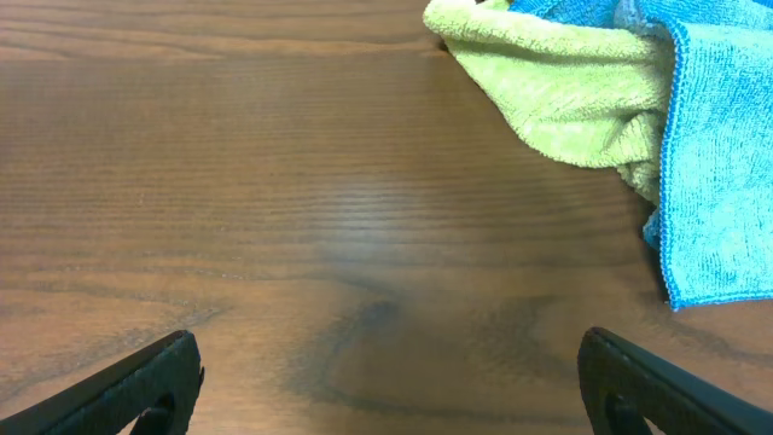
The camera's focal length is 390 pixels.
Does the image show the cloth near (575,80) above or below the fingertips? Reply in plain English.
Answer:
In the image, the cloth near (575,80) is above the fingertips.
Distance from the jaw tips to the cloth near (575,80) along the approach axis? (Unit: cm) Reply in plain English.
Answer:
About 15.3 cm, forward only.
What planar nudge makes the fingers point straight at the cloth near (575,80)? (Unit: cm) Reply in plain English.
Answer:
The offset is 10.4 cm to the right and 5.0 cm up.
